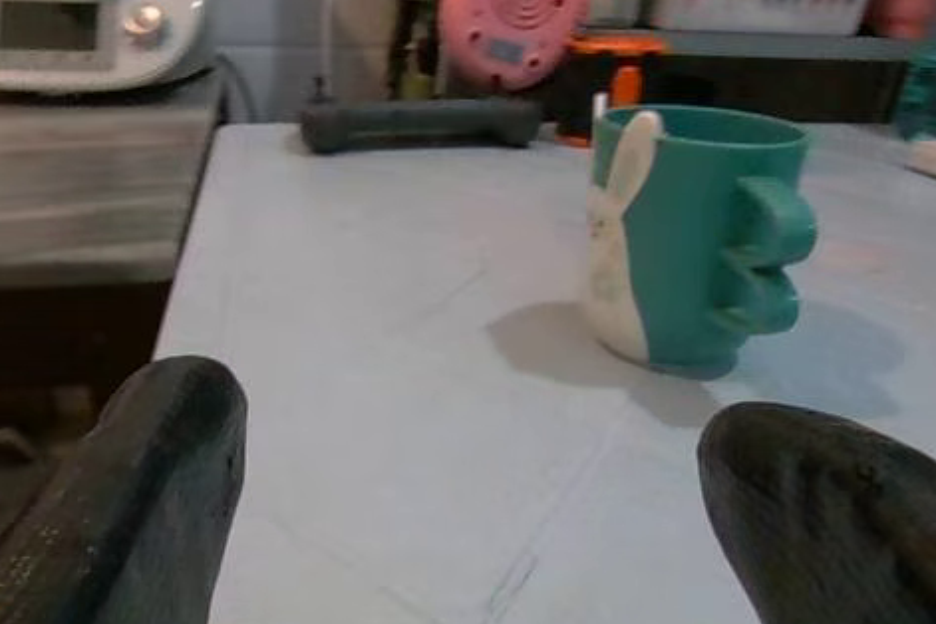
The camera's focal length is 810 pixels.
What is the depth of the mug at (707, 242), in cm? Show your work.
Physical size ≈ 8.4 cm
Endpoints: (590, 235), (812, 250)
Size in the image = √((812 − 590)² + (250 − 235)²) = 223 px
Distance = focal length × physical size / size in the image = 810 × 8.4 / 223 = 30.5 cm
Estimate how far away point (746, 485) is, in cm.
9.4
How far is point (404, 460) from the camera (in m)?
0.274
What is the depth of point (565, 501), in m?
0.258
